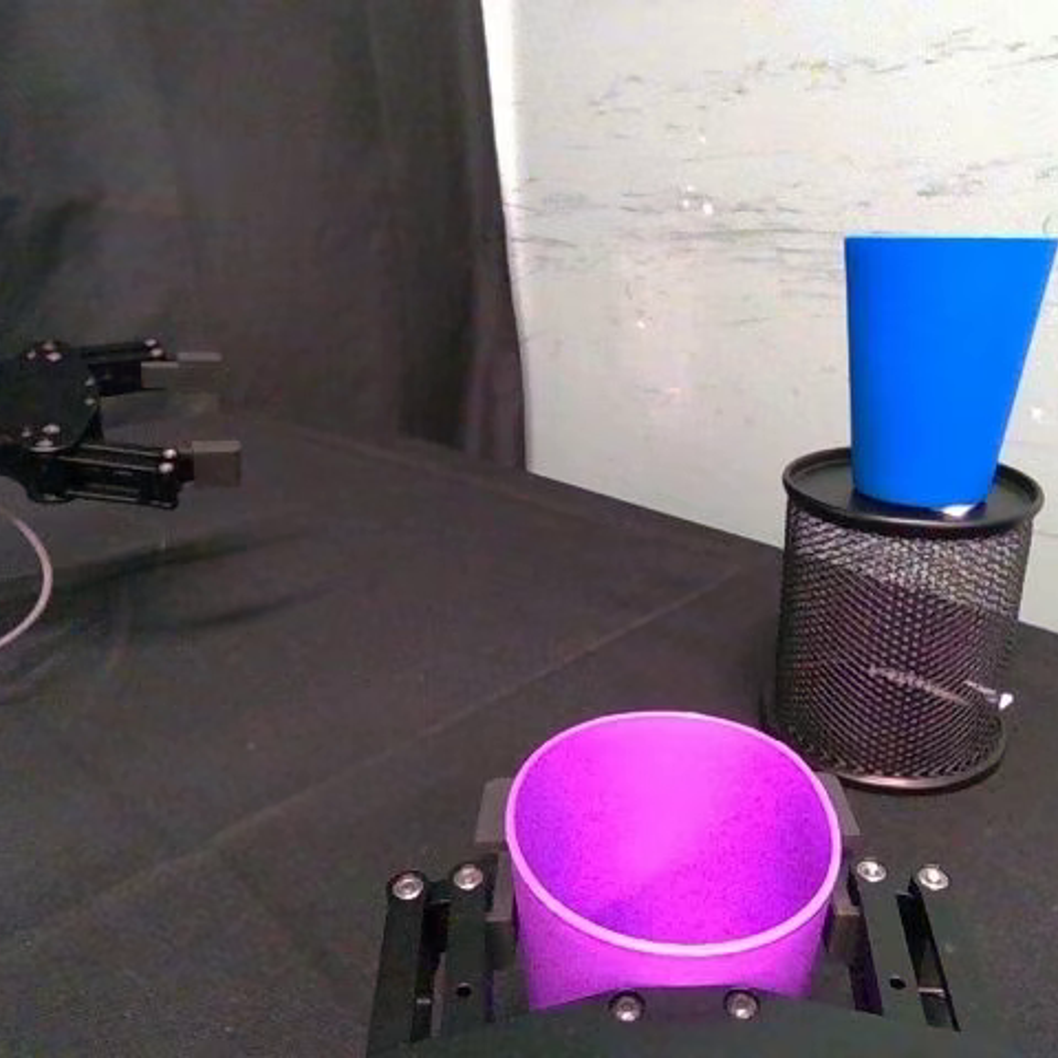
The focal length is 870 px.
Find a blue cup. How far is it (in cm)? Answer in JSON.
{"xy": [944, 307], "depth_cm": 25.0}
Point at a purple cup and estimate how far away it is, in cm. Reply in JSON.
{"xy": [671, 836], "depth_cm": 16.8}
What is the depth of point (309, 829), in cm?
27.9
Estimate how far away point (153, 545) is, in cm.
51.8
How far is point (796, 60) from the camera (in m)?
0.715
